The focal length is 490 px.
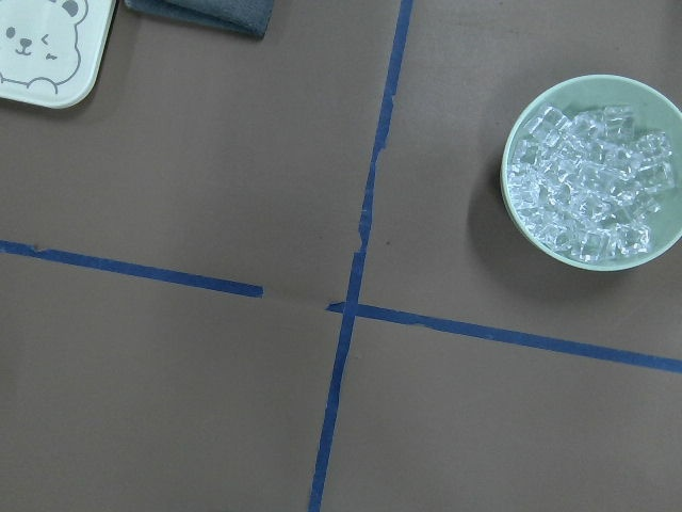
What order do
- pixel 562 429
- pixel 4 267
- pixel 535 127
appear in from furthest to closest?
1. pixel 4 267
2. pixel 562 429
3. pixel 535 127

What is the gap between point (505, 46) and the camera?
40.1cm

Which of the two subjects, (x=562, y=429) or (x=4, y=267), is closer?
(x=562, y=429)

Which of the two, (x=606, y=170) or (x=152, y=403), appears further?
(x=152, y=403)

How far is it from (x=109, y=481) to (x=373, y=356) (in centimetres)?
23.7

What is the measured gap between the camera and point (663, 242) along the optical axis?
336 millimetres

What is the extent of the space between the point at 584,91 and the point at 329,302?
0.244 metres

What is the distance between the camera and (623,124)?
359 mm

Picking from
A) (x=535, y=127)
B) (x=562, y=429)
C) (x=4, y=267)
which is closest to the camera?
(x=535, y=127)

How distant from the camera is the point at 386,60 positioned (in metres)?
0.405

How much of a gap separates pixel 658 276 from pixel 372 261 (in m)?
0.225

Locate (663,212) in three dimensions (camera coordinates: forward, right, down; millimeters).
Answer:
(349, 228, -30)

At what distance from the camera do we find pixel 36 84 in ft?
1.359

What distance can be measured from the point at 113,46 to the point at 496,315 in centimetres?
38.8

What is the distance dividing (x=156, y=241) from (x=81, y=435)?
0.169 metres

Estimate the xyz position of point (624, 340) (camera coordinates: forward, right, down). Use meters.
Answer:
(0.386, 0.222, 0.068)

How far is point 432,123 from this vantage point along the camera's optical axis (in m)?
0.400

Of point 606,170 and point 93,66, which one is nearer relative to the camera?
point 606,170

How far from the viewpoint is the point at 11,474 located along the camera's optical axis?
402 millimetres

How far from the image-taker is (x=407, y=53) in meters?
0.404

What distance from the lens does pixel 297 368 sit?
396 millimetres

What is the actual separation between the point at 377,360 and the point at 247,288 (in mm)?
120

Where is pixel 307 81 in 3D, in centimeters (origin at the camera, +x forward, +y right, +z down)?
(40.7, -2.9, -14.3)
